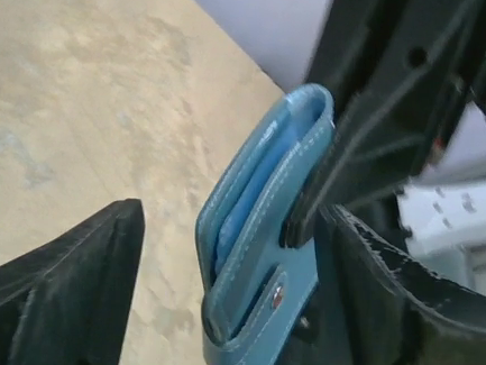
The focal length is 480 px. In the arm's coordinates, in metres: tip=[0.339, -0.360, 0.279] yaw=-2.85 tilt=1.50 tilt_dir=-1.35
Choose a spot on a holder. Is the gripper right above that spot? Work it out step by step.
Holder: at (264, 219)
Where the gripper would land: (227, 212)
Gap right in the picture ≈ 0.006 m
Gap up in the picture ≈ -0.003 m
Picture right, in the arm's axes = (cos(yaw), sin(yaw)) = (cos(-2.85), sin(-2.85)) = (-0.958, -0.287)
Picture up, in the arm's axes = (-sin(yaw), cos(yaw)) = (0.287, -0.958)
Move = gap right × picture right + gap up × picture up = 0.006 × (-0.958, -0.287) + (-0.003) × (0.287, -0.958) = (-0.007, 0.001) m
Goal = tip + move = (0.339, -0.360) + (-0.007, 0.001) = (0.332, -0.359) m
Distance to move = √((-0.007)² + 0.001²) = 0.007 m
Lined up (within 0.02 m)? 0.007 < 0.02, so yes
